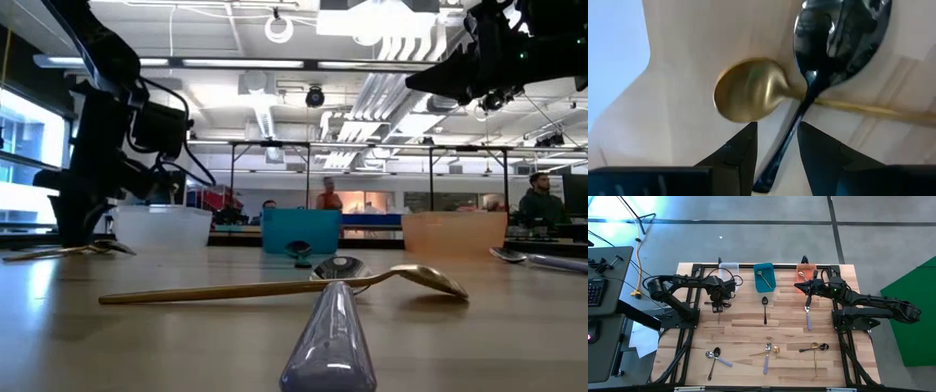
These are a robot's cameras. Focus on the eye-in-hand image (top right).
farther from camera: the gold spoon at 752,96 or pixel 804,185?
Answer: Farther: pixel 804,185
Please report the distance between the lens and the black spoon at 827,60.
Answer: 8.0 cm from the camera.
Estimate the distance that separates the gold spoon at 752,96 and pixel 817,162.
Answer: Estimated: 4.3 cm.
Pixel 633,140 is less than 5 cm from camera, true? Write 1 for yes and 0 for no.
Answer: 0
